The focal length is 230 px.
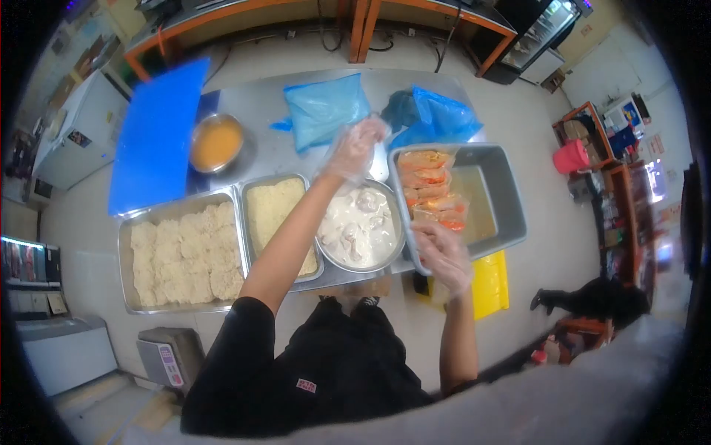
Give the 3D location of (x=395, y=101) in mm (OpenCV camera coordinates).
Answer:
(164, -430, 737)

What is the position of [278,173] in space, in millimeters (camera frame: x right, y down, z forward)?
(-224, -147, 679)

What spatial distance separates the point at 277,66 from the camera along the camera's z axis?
5.587 ft

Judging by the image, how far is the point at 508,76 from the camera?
181.7cm

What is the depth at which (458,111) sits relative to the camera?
600 millimetres

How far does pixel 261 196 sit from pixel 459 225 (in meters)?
0.58

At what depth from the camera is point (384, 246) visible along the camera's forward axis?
578mm

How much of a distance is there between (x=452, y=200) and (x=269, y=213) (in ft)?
1.71

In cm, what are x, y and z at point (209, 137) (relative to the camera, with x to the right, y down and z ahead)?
(-42.9, -25.3, 56.6)

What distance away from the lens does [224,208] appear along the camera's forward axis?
589mm

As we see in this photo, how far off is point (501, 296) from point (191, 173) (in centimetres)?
145.5

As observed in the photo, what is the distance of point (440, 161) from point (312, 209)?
410mm

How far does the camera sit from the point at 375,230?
57.9 cm

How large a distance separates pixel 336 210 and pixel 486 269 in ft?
2.63

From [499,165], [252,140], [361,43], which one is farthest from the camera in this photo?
[361,43]

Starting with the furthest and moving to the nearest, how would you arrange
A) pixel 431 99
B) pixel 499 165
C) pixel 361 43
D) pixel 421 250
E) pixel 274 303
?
pixel 361 43, pixel 499 165, pixel 431 99, pixel 421 250, pixel 274 303

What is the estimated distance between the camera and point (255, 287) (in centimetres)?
33.2

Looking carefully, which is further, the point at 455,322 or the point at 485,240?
the point at 485,240

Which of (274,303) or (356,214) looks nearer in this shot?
(274,303)

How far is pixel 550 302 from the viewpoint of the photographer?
1.57 m

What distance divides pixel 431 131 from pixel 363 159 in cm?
39.1

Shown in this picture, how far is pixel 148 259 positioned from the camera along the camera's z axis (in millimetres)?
518

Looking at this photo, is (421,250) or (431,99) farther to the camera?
(431,99)
